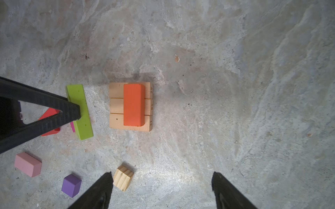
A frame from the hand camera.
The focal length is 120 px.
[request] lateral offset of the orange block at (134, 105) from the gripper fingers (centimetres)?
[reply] 4.0 centimetres to the left
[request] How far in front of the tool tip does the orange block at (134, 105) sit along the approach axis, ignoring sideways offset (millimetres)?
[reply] ~103 millimetres
